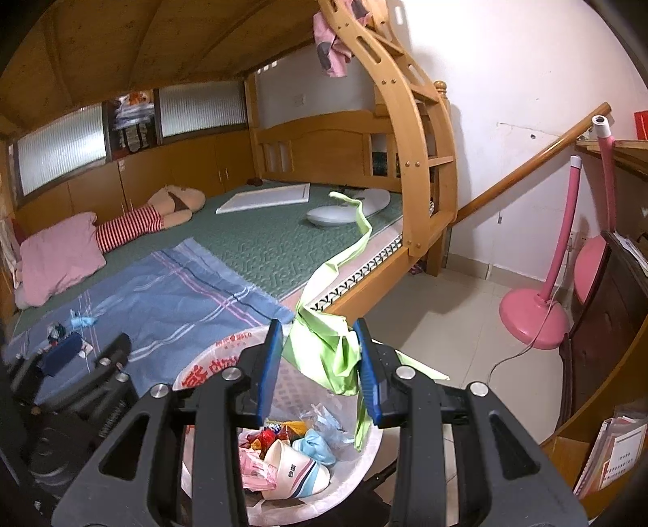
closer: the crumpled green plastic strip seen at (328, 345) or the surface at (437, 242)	the crumpled green plastic strip seen at (328, 345)
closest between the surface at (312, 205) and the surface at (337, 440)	the surface at (337, 440)
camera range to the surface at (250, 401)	68 mm
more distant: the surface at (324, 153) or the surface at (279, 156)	the surface at (279, 156)
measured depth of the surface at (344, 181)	1401 mm
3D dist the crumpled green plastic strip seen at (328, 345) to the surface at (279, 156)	1828 mm
